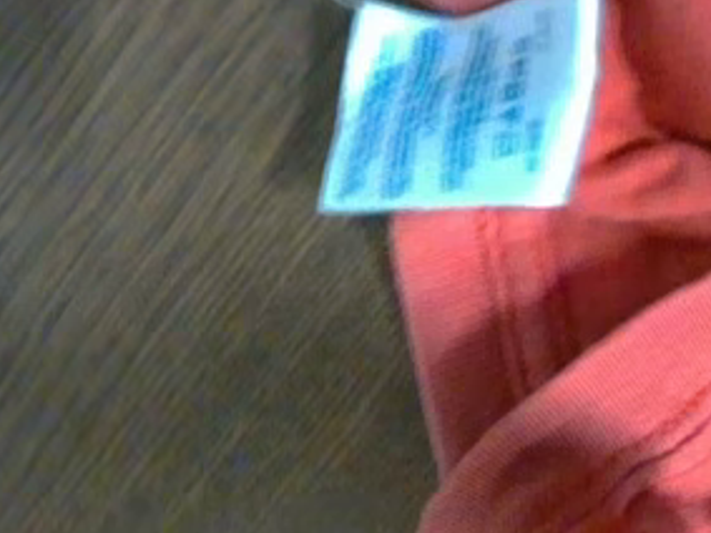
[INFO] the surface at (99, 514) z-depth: 14.5 centimeters
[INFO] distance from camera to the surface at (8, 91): 15.2 centimeters
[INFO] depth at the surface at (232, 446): 13.9 centimeters
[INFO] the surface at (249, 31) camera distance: 14.2 centimeters
